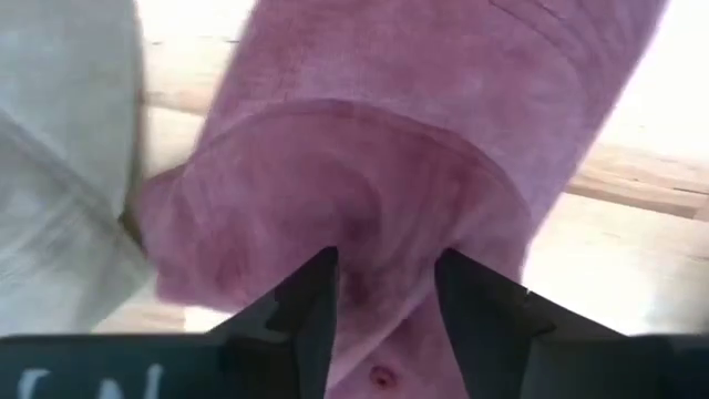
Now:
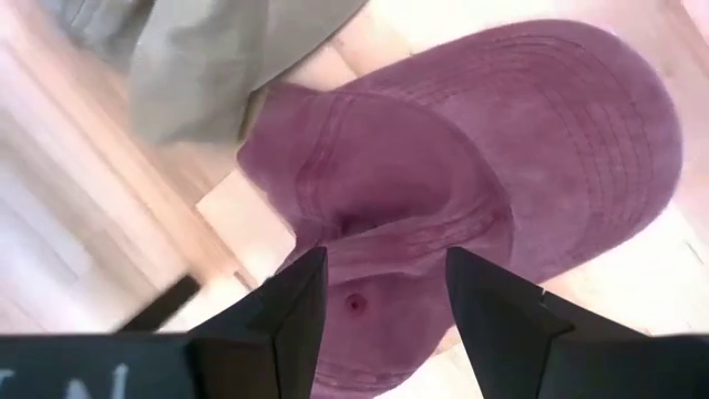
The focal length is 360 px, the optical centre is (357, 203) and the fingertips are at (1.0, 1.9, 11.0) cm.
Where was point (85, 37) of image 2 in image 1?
out of view
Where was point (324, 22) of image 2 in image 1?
[114, 94]
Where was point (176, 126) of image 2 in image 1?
[74, 310]
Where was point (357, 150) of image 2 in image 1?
[250, 220]
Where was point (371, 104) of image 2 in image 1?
[230, 148]
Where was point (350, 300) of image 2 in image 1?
[375, 375]
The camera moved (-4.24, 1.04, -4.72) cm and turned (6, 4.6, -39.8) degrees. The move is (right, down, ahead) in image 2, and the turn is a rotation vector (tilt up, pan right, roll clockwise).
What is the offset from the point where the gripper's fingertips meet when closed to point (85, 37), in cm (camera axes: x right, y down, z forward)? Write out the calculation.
Match in image 1: out of view, so can't triangulate
Estimated depth ≈ 19.7 cm
Right of the camera ≈ -15.1 cm
Down from the camera ≈ -9.2 cm
Offset = (right, down, depth) - fingertips = (-15.1, -9.2, 19.7) - (1.0, 1.9, 11.0) = (-16.1, -11.1, 8.7) cm
If I closed now, would that point be between the fingertips? no
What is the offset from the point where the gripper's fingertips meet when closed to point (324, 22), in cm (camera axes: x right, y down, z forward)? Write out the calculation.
Match in image 1: (114, 94)
Lens distortion: small
Without the rotation = (114, 94) rotated by (-6, -4.6, 39.8) degrees = (201, -11)
Shift in x = 201 - 324 = -123 px
Pixels from centre = 201 - 357 = -156 px
Depth = (focal length · move right - pixels from centre · move ahead) / shift = (360 · (-4.24) - (-156) · (-4.72)) / (-123) = (-1526.4 - 736.32) / (-123) = -2262.72 / (-123) = 18.4 cm
Right of the camera = (x - centre x) · depth / focal length = (324 - 357) · 18.4 / 360 = -1.7 cm
Down from the camera = (y - centre y) · depth / focal length = (22 - 203) · 18.4 / 360 = -9.3 cm
Offset = (right, down, depth) - fingertips = (-1.7, -9.3, 18.4) - (1.0, 1.9, 11.0) = (-2.7, -11.2, 7.4) cm
If I closed now, would that point be between the fingertips? no
